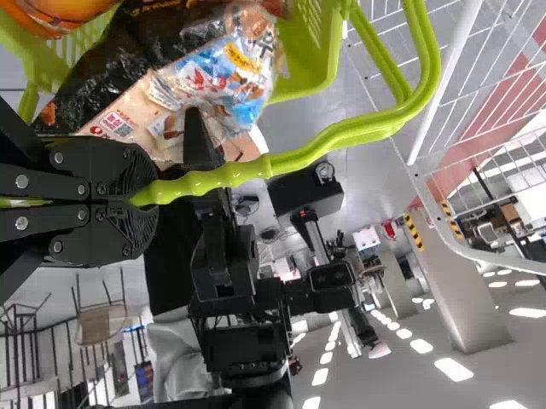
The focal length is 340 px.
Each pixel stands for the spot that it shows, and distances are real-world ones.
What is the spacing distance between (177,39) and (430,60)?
0.561ft

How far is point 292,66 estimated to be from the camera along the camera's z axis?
378mm

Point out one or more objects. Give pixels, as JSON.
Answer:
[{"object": "basket handle", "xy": [329, 141]}]

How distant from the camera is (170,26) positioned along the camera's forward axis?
240mm

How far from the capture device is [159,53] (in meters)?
0.240

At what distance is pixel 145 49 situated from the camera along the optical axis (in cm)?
24.1

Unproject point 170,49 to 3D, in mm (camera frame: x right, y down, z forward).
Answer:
(-73, -109, 239)

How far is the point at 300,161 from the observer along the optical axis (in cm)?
21.1

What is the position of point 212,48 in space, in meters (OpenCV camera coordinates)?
(-0.044, -0.110, 0.241)

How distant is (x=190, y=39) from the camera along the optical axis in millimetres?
238

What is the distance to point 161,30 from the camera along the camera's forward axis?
240 millimetres

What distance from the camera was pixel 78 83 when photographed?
0.246 metres

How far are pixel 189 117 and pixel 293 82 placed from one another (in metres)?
0.150

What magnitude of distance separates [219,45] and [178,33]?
0.098 feet
